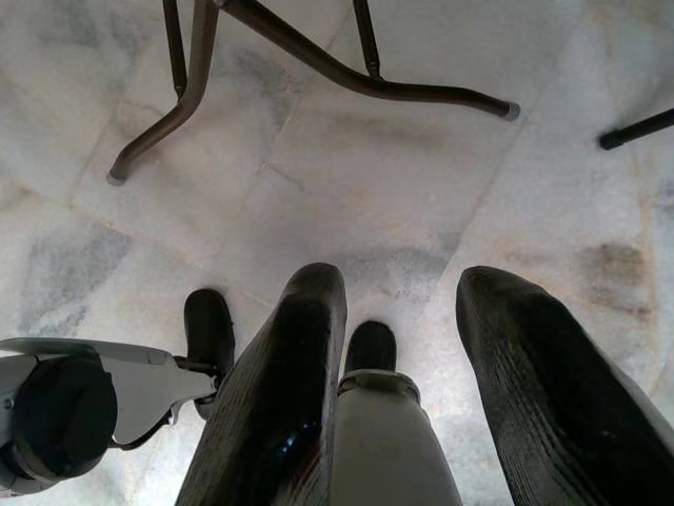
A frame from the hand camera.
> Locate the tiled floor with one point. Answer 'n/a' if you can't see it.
(348, 168)
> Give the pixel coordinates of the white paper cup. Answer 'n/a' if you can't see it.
n/a
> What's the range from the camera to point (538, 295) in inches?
2.9
